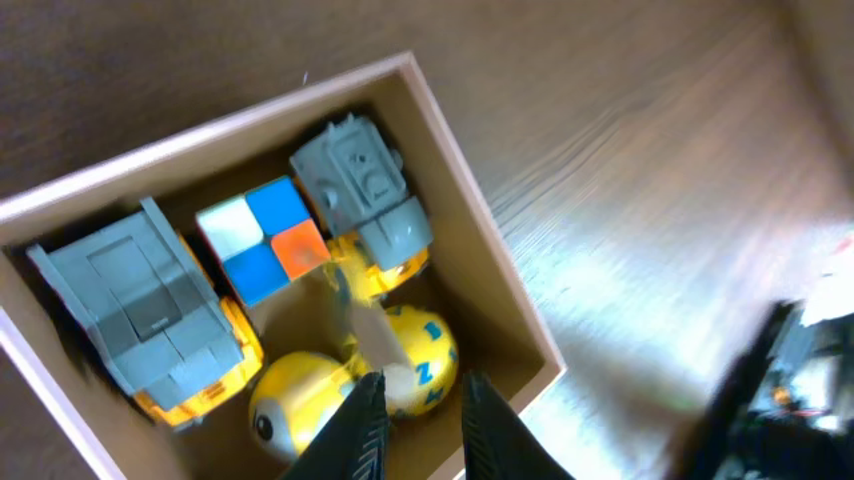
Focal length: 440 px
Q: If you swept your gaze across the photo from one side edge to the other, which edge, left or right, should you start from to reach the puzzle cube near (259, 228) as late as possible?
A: right
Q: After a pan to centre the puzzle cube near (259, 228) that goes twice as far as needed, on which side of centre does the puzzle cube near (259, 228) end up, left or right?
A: right
